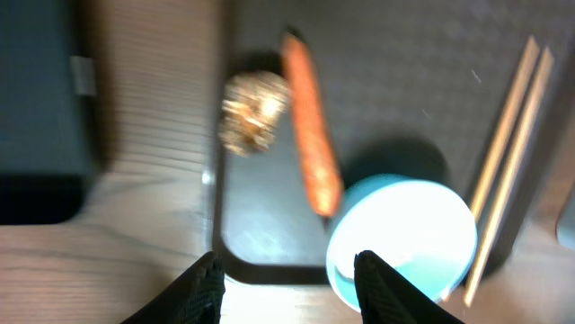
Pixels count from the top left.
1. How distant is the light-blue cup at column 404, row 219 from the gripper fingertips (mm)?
Approx. 207 mm.
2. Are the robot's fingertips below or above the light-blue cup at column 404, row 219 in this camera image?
Below.
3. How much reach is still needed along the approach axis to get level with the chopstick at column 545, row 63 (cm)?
Approx. 18.6 cm.
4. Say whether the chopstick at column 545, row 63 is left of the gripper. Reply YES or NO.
NO.
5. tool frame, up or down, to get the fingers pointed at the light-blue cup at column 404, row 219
Down.
